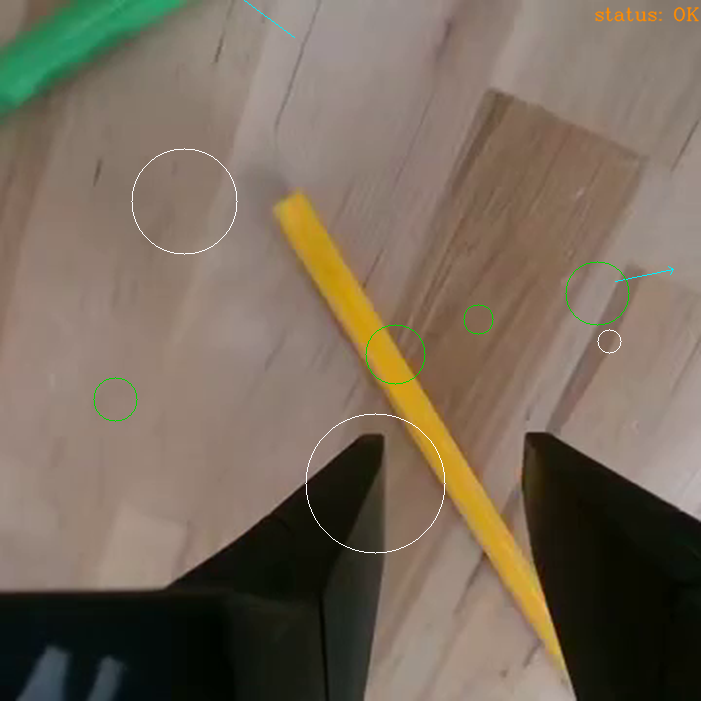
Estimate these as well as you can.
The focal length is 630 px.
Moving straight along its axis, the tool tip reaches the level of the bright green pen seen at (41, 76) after 3.6cm.
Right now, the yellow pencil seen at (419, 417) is 3.7cm from the gripper tips.
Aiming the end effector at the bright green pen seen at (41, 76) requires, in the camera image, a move up.
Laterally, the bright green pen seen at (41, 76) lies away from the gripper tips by 8.0cm left.
